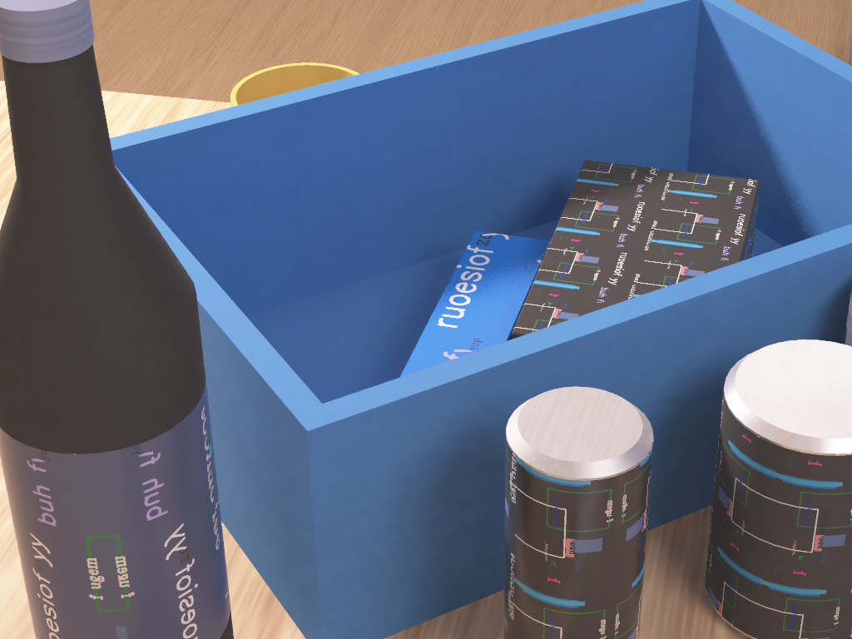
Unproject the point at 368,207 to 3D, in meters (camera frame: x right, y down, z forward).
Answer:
(-0.031, -0.060, 0.921)

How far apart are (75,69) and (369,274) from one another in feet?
1.385

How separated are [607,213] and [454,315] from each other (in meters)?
0.106

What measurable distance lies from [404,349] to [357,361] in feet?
0.087

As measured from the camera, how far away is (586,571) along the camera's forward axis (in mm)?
621

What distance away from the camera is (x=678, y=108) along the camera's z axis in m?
1.000

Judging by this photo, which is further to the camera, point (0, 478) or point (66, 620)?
point (0, 478)

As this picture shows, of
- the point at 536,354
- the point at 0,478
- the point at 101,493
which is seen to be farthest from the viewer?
the point at 0,478

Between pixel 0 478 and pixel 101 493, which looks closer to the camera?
pixel 101 493

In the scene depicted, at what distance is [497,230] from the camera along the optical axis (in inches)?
38.41

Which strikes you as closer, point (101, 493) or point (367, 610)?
point (101, 493)

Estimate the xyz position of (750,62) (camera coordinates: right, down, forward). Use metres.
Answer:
(0.178, -0.141, 0.943)

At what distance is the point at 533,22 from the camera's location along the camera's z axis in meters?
3.186

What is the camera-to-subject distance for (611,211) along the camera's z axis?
2.922 ft

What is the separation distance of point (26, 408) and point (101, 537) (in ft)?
0.186

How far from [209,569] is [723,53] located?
47.3 cm

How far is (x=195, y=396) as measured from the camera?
1.974 feet

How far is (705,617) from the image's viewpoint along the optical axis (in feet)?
2.376

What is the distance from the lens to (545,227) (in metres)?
0.988

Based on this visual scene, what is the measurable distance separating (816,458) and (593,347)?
101 millimetres

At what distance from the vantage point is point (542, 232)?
983 millimetres

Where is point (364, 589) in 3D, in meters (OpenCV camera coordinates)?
(-0.025, 0.110, 0.697)

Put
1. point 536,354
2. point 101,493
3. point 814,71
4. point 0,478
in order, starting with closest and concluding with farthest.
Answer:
point 101,493 < point 536,354 < point 0,478 < point 814,71
